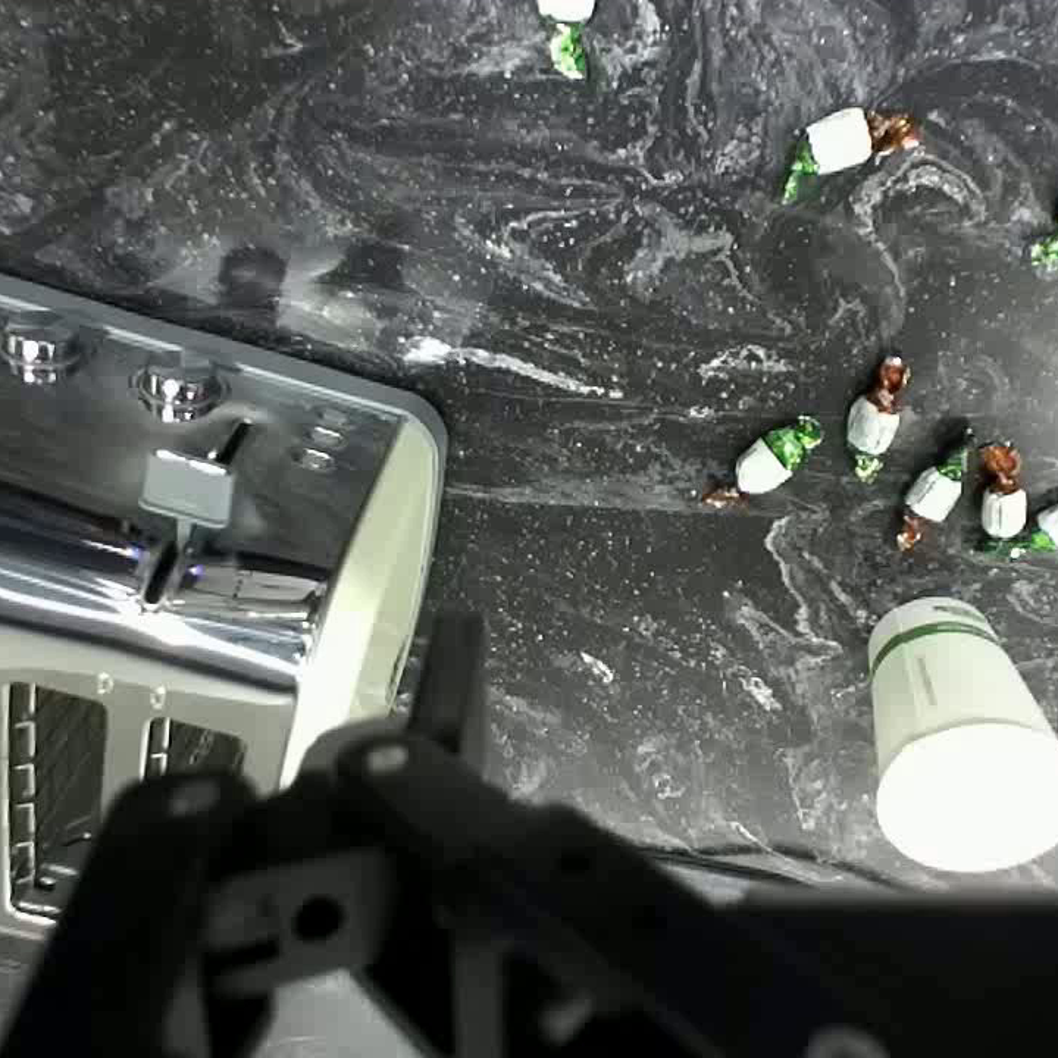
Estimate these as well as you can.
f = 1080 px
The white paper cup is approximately 3.2 inches in width.
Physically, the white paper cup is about 4.9 inches in length.
